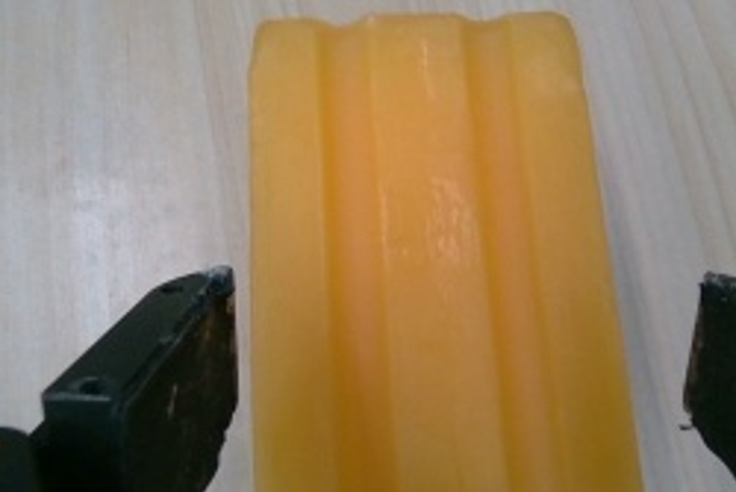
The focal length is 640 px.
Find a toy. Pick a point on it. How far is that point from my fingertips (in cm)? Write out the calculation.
Where the fingertips would meet: at (450, 296), depth ≈ 11.2 cm
Toy: at (440, 272), depth ≈ 12.3 cm
Forward = object depth - fingertip depth = 12.3 - 11.2 = 1.1 cm
Right of the fingertips ≈ -0.1 cm
Down from the fingertips ≈ -0.4 cm
Distance = √(forward² + right² + down²) = √(1.1² + (-0.1)² + (-0.4)²) = 1.2 cm
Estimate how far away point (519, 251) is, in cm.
12.5
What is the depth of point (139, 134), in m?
0.221
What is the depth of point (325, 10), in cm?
23.5
